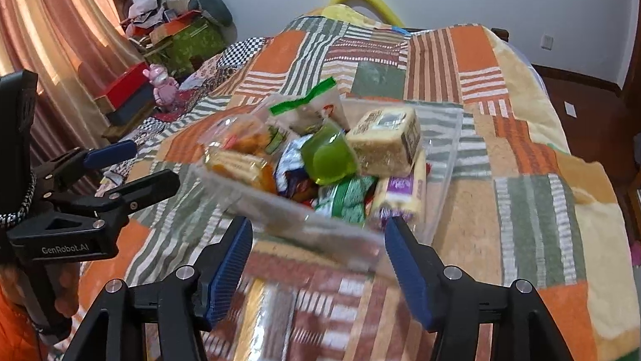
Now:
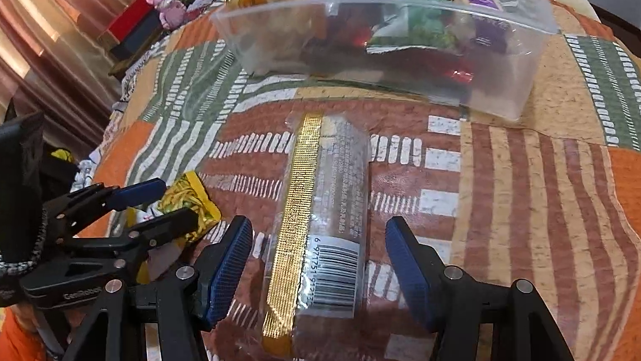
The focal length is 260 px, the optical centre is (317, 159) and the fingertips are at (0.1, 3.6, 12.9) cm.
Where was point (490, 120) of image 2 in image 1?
[390, 282]
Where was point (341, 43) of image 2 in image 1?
[285, 218]
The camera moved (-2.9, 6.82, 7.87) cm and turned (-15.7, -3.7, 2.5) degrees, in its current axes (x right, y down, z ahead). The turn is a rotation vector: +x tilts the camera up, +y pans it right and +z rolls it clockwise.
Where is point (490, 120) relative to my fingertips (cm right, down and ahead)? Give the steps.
Same point in image 1: (390, 282)
Lens distortion: too large to triangulate
Estimated depth ≈ 13.3 cm
Right of the camera ≈ 10.7 cm
Down from the camera ≈ -2.4 cm
From the fingertips = (right, down, depth) - fingertips = (10.7, -2.4, 13.3) - (0.1, 3.6, 12.9) = (10.6, -6.0, 0.4) cm
Would the fingertips close on that exact spot? no
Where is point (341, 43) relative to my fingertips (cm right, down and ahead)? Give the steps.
Same point in image 1: (285, 218)
Lens distortion: too large to triangulate
Estimated depth ≈ 15.9 cm
Right of the camera ≈ 1.6 cm
Down from the camera ≈ -7.7 cm
From the fingertips = (right, down, depth) - fingertips = (1.6, -7.7, 15.9) - (0.1, 3.6, 12.9) = (1.5, -11.3, 3.0) cm
Would the fingertips close on that exact spot? no
